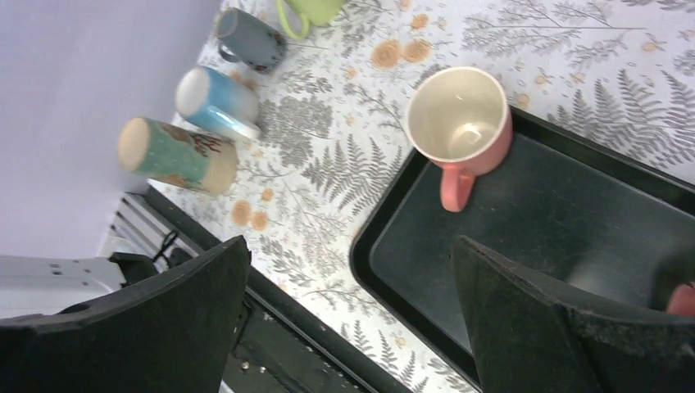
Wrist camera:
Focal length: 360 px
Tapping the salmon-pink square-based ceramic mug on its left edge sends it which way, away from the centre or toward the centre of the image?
away from the centre

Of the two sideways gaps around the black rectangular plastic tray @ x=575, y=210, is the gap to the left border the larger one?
yes

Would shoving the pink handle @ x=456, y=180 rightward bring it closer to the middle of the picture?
no

